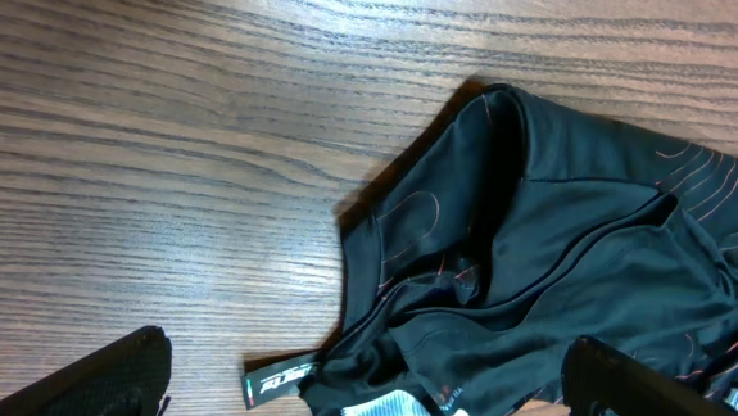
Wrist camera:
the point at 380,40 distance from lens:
0.147 meters
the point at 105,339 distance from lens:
0.180 meters
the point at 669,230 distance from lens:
0.215 meters
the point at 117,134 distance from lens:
0.141 meters
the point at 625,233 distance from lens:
0.206 meters
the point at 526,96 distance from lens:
0.170 meters
